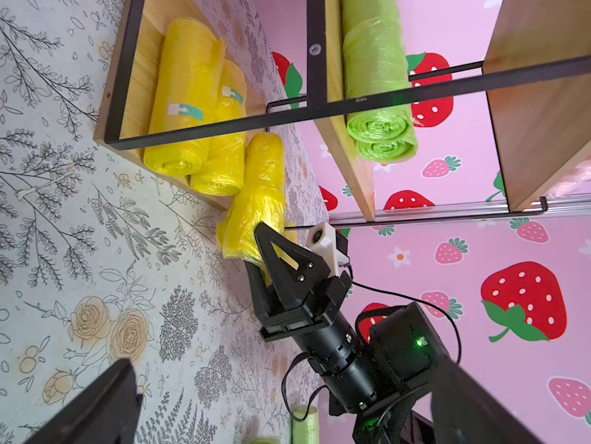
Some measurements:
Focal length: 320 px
Measure how far the yellow plastic roll at pixel (193,50) is from the gripper's fingertips. (Unit: millimeters) Answer in JSON. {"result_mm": 263}
hmm, the teal sticker at pixel (177,108)... left of my hand or right? Answer in JSON. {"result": "left"}
What is the distance that the fingertips are from the green roll at pixel (383,132)? (Unit: millimeters) Answer in JSON. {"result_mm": 197}
How far should I advance the hand so its fingertips are level with the teal sticker at pixel (177,108)? (Unit: millimeters) Answer in JSON. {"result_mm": 195}
In the end effector frame, what up/down move lines me up with the teal sticker at pixel (177,108)? (Unit: millimeters) Answer in JSON. Count down as positive. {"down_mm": -23}
